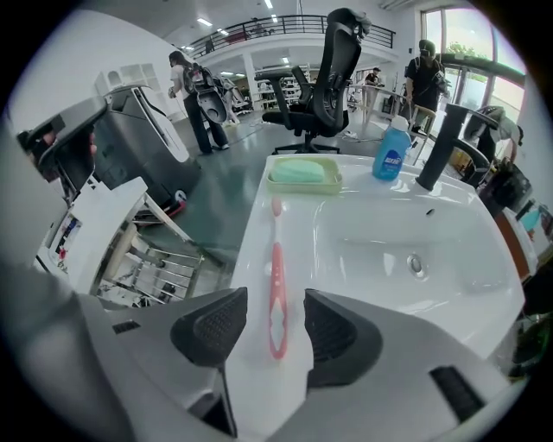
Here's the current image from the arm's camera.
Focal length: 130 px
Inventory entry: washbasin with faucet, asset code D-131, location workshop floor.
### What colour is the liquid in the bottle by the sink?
Blue

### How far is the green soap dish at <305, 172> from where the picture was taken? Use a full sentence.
The camera depth at the green soap dish at <305, 172> is 19.3 centimetres.

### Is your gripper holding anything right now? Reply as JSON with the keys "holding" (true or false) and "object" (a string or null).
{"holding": false, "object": null}

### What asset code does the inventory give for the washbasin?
D-131

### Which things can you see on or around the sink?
I can see a toothbrush, a bar of soap in a dish, a bottle, a faucet and an office chair behind the sink.

